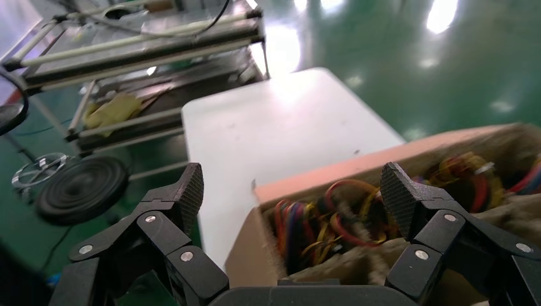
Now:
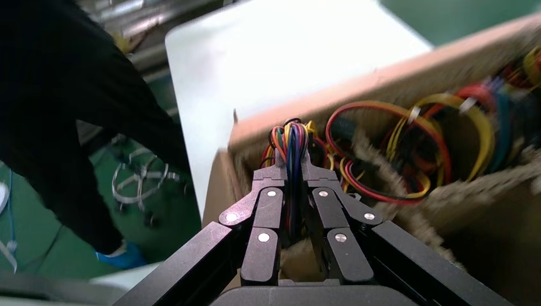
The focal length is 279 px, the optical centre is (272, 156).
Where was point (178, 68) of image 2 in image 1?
[194, 135]
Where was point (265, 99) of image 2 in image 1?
[267, 168]
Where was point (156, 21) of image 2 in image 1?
[168, 88]
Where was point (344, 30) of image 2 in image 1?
[331, 118]
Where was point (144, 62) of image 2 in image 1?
[154, 122]
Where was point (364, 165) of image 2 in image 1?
[348, 222]
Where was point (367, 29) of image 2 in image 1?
[349, 119]
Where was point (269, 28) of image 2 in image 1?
[272, 110]
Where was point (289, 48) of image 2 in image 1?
[288, 128]
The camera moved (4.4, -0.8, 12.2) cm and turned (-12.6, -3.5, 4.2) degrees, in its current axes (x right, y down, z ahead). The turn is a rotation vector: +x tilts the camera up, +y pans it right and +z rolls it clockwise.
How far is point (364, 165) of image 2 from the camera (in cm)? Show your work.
In image 1: (348, 222)
Lens distortion: small
Corrected for the turn = (348, 222) rotated by (12.6, 3.5, -4.2) degrees = (367, 154)
Shift in y = 154 - 165 = -11 px
Pixels from centre = 154 - 156 = -2 px
Depth = (focal length * move down - pixels from centre * move ahead) / shift = (279 * (-0.8) - (-2) * 12.2) / (-11) = (-223.2 - (-24.4)) / (-11) = -198.8 / (-11) = 18.1 cm
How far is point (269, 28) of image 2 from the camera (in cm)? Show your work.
In image 1: (272, 110)
Lens distortion: small
Corrected for the turn = (272, 110) rotated by (12.6, 3.5, -4.2) degrees = (284, 43)
Shift in x = 284 - 269 = 15 px
Pixels from centre = 284 - 272 = 12 px
Depth = (focal length * move right - pixels from centre * move ahead) / shift = (279 * 4.4 - 12 * 12.2) / 15 = (1227.6 - 146.4) / 15 = 1081.2 / 15 = 72.1 cm
